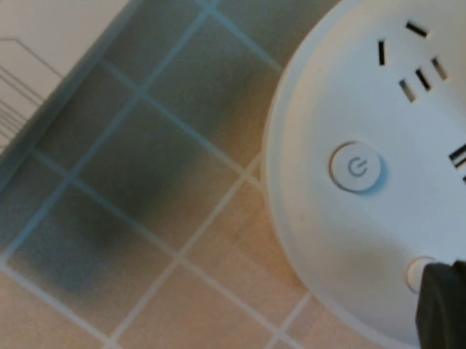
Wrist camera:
<question>Does the power button seen at (357,167) fit in 2.9 centimetres of space side to side?
a: Yes
b: No</question>
<answer>a</answer>
